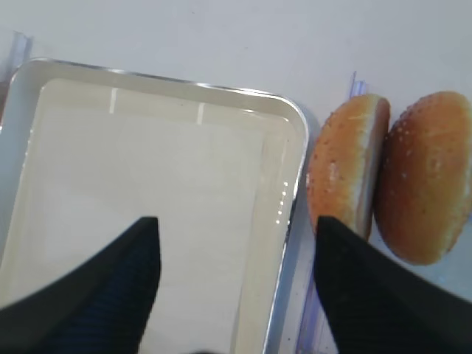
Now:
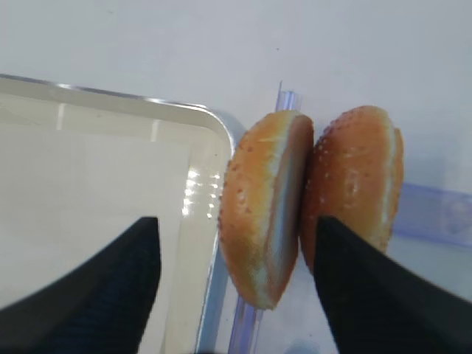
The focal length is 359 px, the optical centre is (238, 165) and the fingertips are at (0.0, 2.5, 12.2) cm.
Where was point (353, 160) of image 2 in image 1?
[435, 138]
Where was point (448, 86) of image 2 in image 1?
out of view
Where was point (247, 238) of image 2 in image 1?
[340, 202]
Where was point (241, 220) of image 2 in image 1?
[335, 186]
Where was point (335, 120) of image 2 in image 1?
[412, 105]
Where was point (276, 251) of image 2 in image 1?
[363, 217]
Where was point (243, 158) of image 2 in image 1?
[334, 134]
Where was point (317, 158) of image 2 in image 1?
[397, 139]
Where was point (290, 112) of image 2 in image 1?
[373, 95]
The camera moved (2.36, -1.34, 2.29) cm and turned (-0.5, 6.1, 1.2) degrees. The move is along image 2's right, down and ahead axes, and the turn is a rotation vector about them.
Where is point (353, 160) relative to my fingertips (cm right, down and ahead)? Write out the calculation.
In image 1: (435, 138)
Lens distortion: small
Without the rotation = (435, 138) rotated by (0.5, -6.1, -1.2) degrees = (387, 133)
Shift in x = 387 - 353 = 34 px
Pixels from centre = 387 - 238 = 149 px
Depth = (focal length * move right - pixels from centre * move ahead) / shift = (359 * 2.36 - 149 * 2.29) / 34 = (847.24 - 341.21) / 34 = 506.03 / 34 = 14.9 cm
Right of the camera = (x - centre x) * depth / focal length = (353 - 238) * 14.9 / 359 = 4.8 cm
Down from the camera = (y - centre y) * depth / focal length = (160 - 165) * 14.9 / 359 = -0.2 cm
Offset = (right, down, depth) - fingertips = (4.8, -0.2, 14.9) - (0.0, 2.5, 12.2) = (4.8, -2.7, 2.7) cm
Between the fingers? no
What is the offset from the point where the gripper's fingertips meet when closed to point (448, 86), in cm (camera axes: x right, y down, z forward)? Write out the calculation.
In image 1: out of view, so can't triangulate
Estimated depth ≈ 23.2 cm
Right of the camera = (x - centre x) * depth / focal length = (448 - 238) * 23.2 / 359 = 13.6 cm
Down from the camera = (y - centre y) * depth / focal length = (86 - 165) * 23.2 / 359 = -5.1 cm
Offset = (right, down, depth) - fingertips = (13.6, -5.1, 23.2) - (0.0, 2.5, 12.2) = (13.6, -7.6, 11.0) cm
Between the fingers? no
